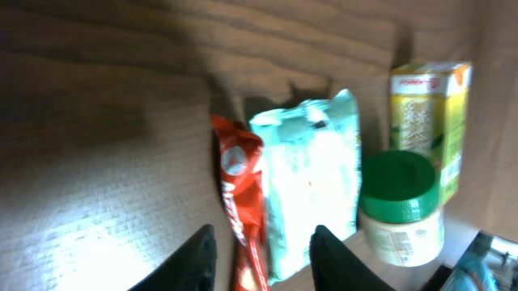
Give the along-axis distance from the fingertip plane to the carton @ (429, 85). Use cm. About 15.4 cm along the axis.
Should the jaws be shifted right to match up with the carton? Yes
